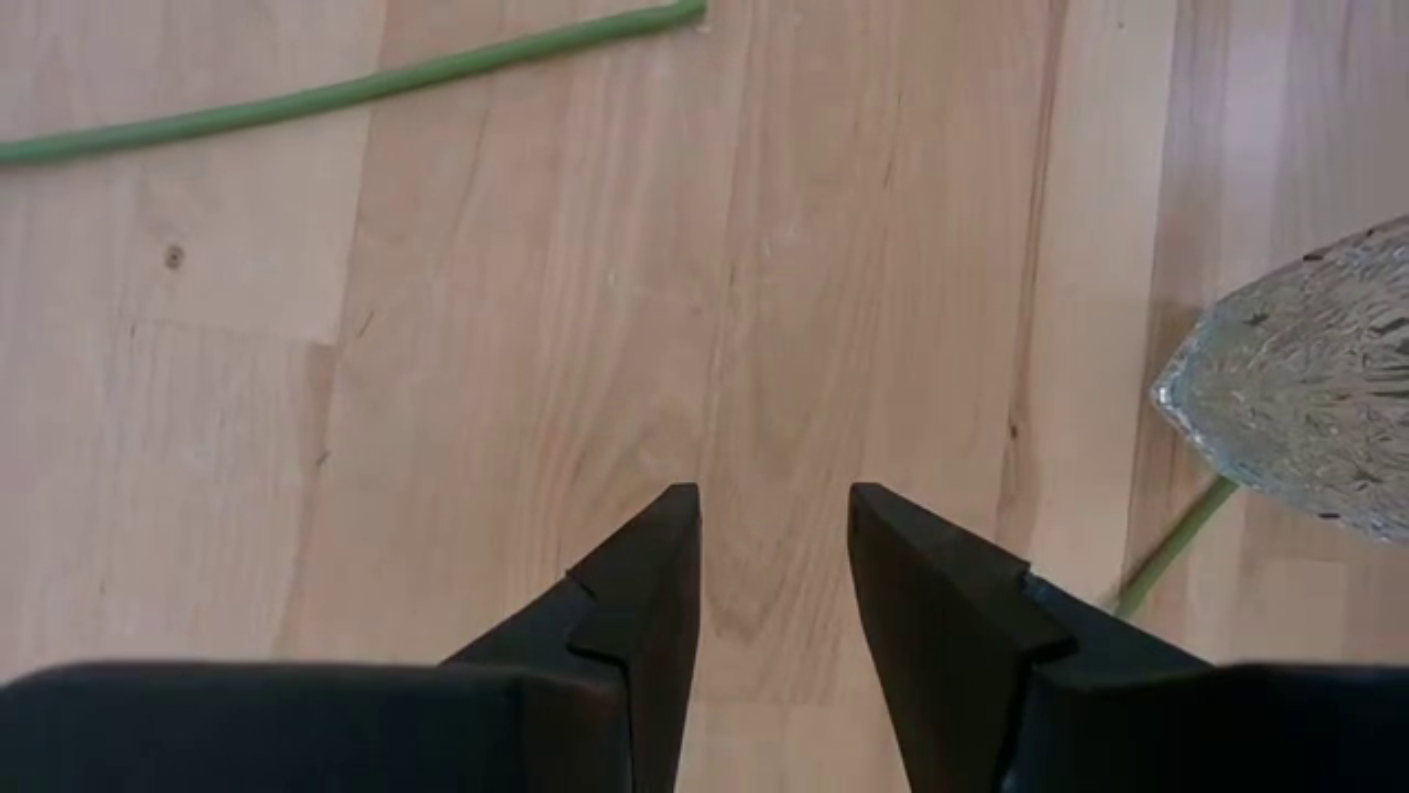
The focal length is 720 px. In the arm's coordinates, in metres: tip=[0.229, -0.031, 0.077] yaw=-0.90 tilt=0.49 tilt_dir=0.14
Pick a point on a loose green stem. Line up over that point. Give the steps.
Loose green stem: pixel (1167, 551)
Where the gripper would land: (667, 496)
Gap right in the picture: about 0.164 m
Gap up in the picture: about -0.020 m
Picture right, in the arm's axes = (cos(yaw), sin(yaw)) = (cos(-0.90), sin(-0.90)) = (0.622, -0.783)
Picture up, in the arm's axes = (-sin(yaw), cos(yaw)) = (0.783, 0.622)
Move = gap right * picture right + gap up * picture up = 0.164 * (0.622, -0.783) + (-0.020) * (0.783, 0.622) = (0.086, -0.141) m
Target = tip + move = (0.229, -0.031) + (0.086, -0.141) = (0.315, -0.172) m
Distance to move = sqrt(0.086^2 + (-0.141)^2) = 0.165 m
Lined up to begin with (within 0.02 m)? 0.165 >= 0.02, so no
